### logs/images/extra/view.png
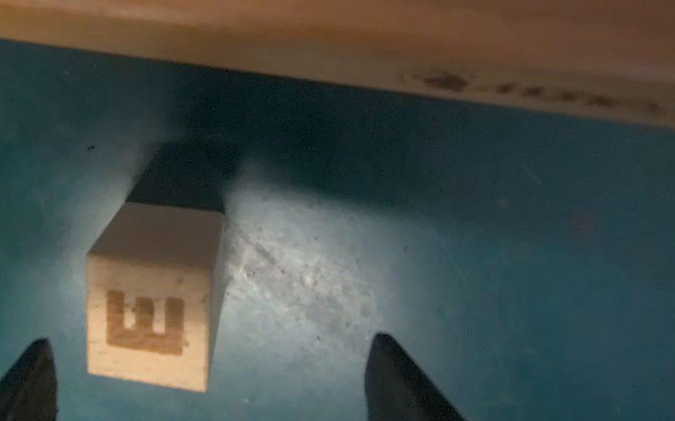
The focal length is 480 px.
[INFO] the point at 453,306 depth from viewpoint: 15 centimeters
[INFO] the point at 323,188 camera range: 14 centimeters
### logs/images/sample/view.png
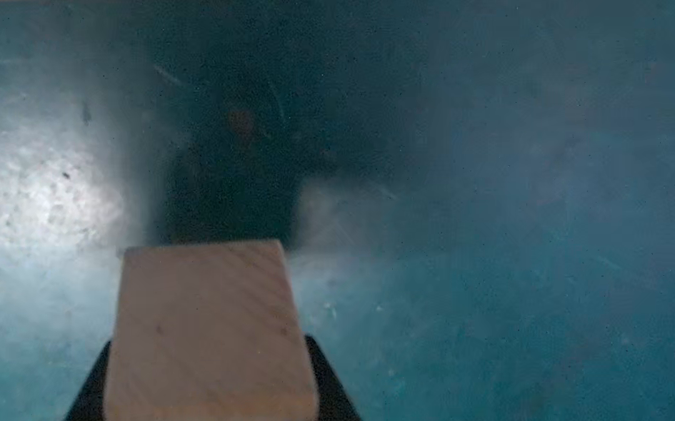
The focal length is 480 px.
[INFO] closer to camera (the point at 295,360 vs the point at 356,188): the point at 295,360
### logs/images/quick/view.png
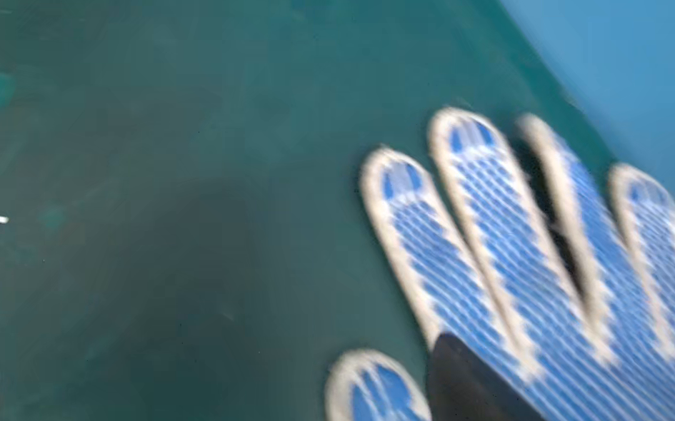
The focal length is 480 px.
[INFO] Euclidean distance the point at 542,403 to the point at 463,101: 11 centimeters
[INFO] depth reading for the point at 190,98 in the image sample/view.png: 9 centimeters
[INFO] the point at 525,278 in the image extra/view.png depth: 15 centimeters
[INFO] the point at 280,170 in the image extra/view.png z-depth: 13 centimeters
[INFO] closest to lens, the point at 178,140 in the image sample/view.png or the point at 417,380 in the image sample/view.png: the point at 178,140 in the image sample/view.png
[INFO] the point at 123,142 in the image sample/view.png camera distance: 9 centimeters
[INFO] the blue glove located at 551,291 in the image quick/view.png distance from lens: 22 centimeters
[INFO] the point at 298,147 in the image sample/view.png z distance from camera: 10 centimeters
